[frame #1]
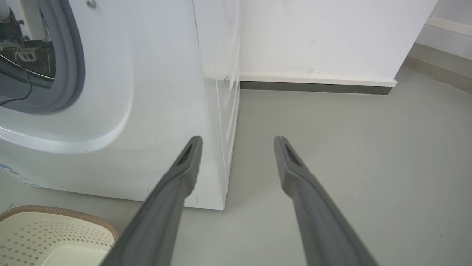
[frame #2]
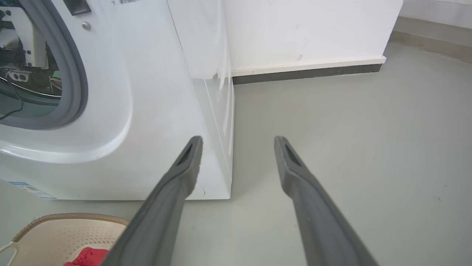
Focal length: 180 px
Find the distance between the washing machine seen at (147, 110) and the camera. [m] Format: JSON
{"value_m": 0.252}

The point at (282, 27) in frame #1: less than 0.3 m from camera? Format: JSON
{"value": false}

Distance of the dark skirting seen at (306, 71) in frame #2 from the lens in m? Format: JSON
{"value_m": 0.829}

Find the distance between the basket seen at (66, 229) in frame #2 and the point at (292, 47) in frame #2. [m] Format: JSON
{"value_m": 0.922}

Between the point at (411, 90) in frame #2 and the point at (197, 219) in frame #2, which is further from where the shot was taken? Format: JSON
{"value": "point at (411, 90) in frame #2"}

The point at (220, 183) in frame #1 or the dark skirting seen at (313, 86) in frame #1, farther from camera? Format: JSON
{"value": "dark skirting seen at (313, 86) in frame #1"}

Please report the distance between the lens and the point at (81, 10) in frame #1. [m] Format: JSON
{"value_m": 0.168}

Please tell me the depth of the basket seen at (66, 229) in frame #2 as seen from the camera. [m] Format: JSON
{"value_m": 0.390}

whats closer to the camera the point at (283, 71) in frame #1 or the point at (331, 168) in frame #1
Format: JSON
{"value": "point at (331, 168) in frame #1"}

